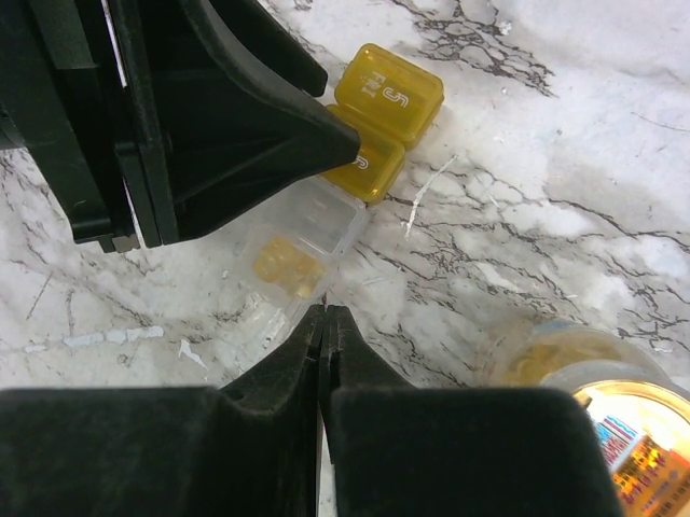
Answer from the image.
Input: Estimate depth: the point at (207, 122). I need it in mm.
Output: It's about 115 millimetres away.
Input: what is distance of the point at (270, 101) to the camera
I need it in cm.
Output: Around 11.2 centimetres.
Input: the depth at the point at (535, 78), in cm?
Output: Looks like 18.4 centimetres.
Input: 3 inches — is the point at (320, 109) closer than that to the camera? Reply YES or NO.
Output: NO
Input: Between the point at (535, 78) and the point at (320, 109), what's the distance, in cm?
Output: I'd say 10.6 centimetres.
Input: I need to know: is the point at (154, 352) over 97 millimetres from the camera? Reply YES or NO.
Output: YES
